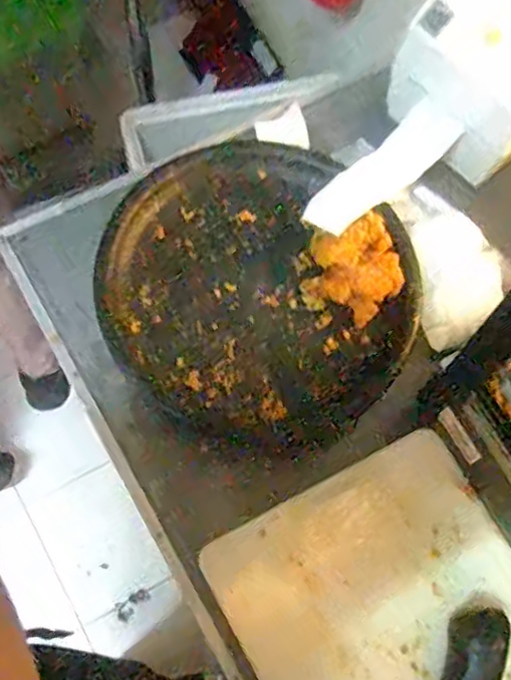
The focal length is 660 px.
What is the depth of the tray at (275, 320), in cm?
73.1
